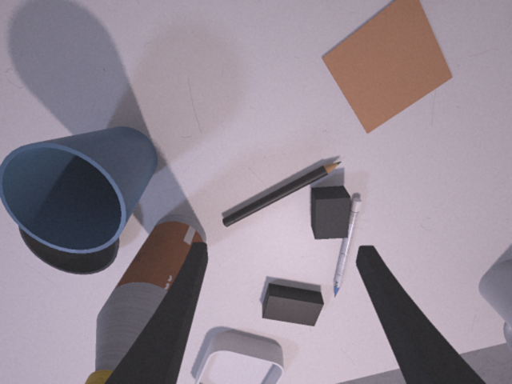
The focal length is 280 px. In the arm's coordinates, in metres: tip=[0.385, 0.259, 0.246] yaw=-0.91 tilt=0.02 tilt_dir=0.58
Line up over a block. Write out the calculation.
Block: pixel (330, 212)
Where the gripper would land: (271, 150)
Gap right in the picture ≈ 0.056 m
Gap up in the picture ≈ -0.053 m
Picture right, in the arm's axes = (cos(yaw), sin(yaw)) = (cos(-0.91), sin(-0.91)) = (0.614, -0.790)
Picture up, in the arm's axes = (-sin(yaw), cos(yaw)) = (0.790, 0.614)
Move = gap right × picture right + gap up × picture up = 0.056 × (0.614, -0.790) + (-0.053) × (0.790, 0.614) = (-0.007, -0.077) m
Target = tip + move = (0.385, 0.259) + (-0.007, -0.077) = (0.378, 0.182) m
Length of the move = √((-0.007)² + (-0.077)²) = 0.077 m
Lined up before the move (within 0.02 m)? 0.077 ≥ 0.02, so no
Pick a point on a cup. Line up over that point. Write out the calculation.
Cup: pixel (76, 188)
Where the gripper would land: (271, 150)
Gap right in the picture ≈ -0.171 m
Gap up in the picture ≈ -0.021 m
Picture right, in the arm's axes = (cos(yaw), sin(yaw)) = (cos(-0.91), sin(-0.91)) = (0.614, -0.790)
Picture up, in the arm's axes = (-sin(yaw), cos(yaw)) = (0.790, 0.614)
Move = gap right × picture right + gap up × picture up = -0.171 × (0.614, -0.790) + (-0.021) × (0.790, 0.614) = (-0.122, 0.122) m
Target = tip + move = (0.385, 0.259) + (-0.122, 0.122) = (0.263, 0.381) m
Length of the move = √((-0.122)² + 0.122²) = 0.173 m
Lined up before the move (within 0.02 m)? 0.173 ≥ 0.02, so no
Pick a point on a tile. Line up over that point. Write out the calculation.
Tile: pixel (388, 63)
Where the gripper would land: (271, 150)
Gap right in the picture ≈ 0.096 m
Gap up in the picture ≈ 0.078 m
Picture right, in the arm's axes = (cos(yaw), sin(yaw)) = (cos(-0.91), sin(-0.91)) = (0.614, -0.790)
Picture up, in the arm's axes = (-sin(yaw), cos(yaw)) = (0.790, 0.614)
Move = gap right × picture right + gap up × picture up = 0.096 × (0.614, -0.790) + 0.078 × (0.790, 0.614) = (0.121, -0.028) m
Target = tip + move = (0.385, 0.259) + (0.121, -0.028) = (0.506, 0.231) m
Length of the move = √(0.121² + (-0.028)²) = 0.124 m
Lined up before the move (within 0.02 m)? 0.124 ≥ 0.02, so no
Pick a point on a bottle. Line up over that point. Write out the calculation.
Bottle: pixel (142, 290)
Where the gripper would land: (271, 150)
Gap right in the picture ≈ -0.098 m
Gap up in the picture ≈ -0.074 m
Picture right, in the arm's axes = (cos(yaw), sin(yaw)) = (cos(-0.91), sin(-0.91)) = (0.614, -0.790)
Picture up, in the arm's axes = (-sin(yaw), cos(yaw)) = (0.790, 0.614)
Move = gap right × picture right + gap up × picture up = -0.098 × (0.614, -0.790) + (-0.074) × (0.790, 0.614) = (-0.119, 0.032) m
Target = tip + move = (0.385, 0.259) + (-0.119, 0.032) = (0.266, 0.291) m
Length of the move = √((-0.119)² + 0.032²) = 0.123 m
Lined up before the move (within 0.02 m)? 0.123 ≥ 0.02, so no
